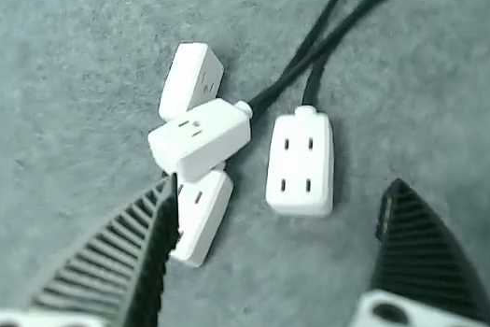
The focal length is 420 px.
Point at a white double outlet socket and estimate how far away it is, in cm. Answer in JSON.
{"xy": [300, 163], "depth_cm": 18.4}
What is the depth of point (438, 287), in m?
0.082
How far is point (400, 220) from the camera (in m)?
0.104
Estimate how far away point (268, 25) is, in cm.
23.9
